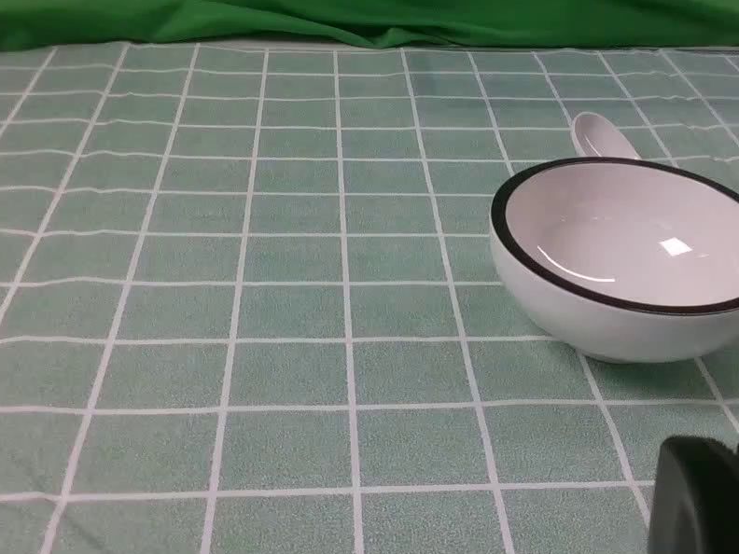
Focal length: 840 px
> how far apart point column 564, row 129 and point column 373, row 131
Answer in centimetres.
11.7cm
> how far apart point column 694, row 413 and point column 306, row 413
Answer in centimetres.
14.7cm
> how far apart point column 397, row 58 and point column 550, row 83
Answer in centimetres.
10.8cm
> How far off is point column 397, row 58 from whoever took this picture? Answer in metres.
0.592m
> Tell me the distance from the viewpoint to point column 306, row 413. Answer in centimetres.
31.3cm
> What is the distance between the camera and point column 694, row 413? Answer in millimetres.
318mm
